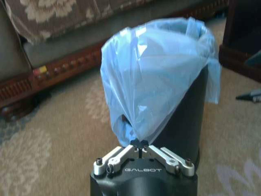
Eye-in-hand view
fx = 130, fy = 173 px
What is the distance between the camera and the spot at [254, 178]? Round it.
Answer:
0.33 m
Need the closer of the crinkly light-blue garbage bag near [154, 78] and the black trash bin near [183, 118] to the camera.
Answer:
the crinkly light-blue garbage bag
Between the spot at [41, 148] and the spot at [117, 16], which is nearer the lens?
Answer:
the spot at [41, 148]
